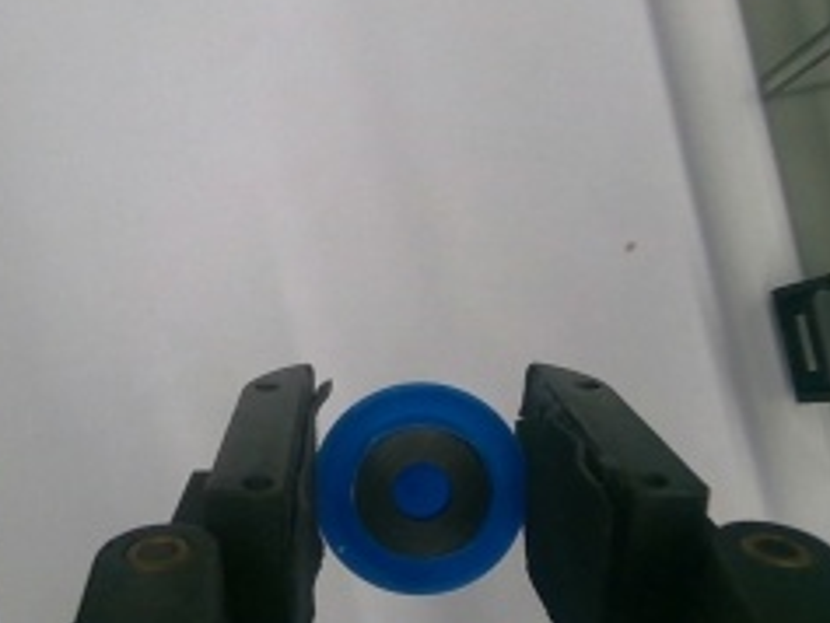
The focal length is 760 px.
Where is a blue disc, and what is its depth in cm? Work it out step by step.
Position in the image: (407, 418)
Edges: (422, 386), (422, 593)
Apparent size = 593 - 386 = 207 px
Physical size: about 2.5 cm
Distance = focal length * physical size / apparent size = 760 * 2.5 / 207 = 9.2 cm
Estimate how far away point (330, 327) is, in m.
0.174
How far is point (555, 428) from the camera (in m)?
0.083
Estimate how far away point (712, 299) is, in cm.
17.7
